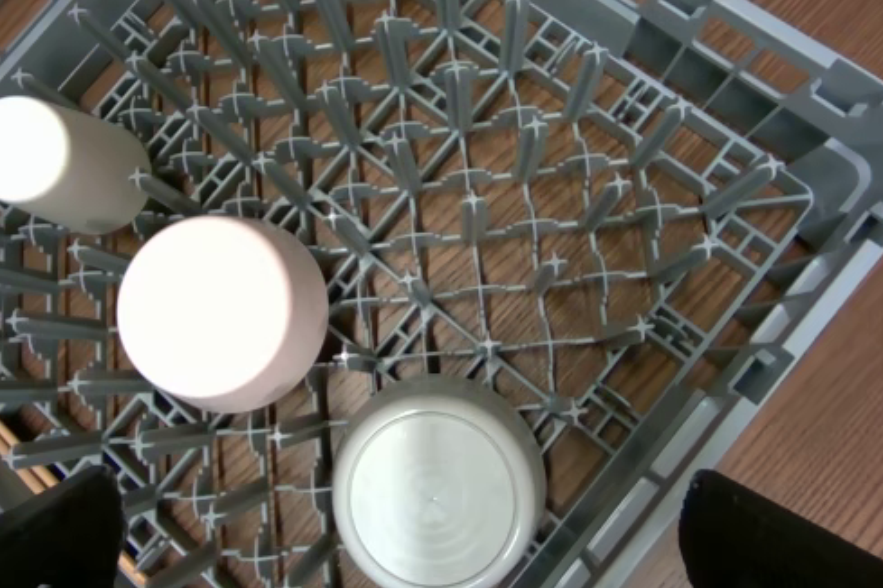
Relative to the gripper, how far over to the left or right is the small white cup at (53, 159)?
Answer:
Left by 18.4 centimetres.
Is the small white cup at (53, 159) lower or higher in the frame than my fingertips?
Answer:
Higher.
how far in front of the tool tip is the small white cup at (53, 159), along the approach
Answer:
23.3 centimetres.
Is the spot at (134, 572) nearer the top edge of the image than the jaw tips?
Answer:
No.
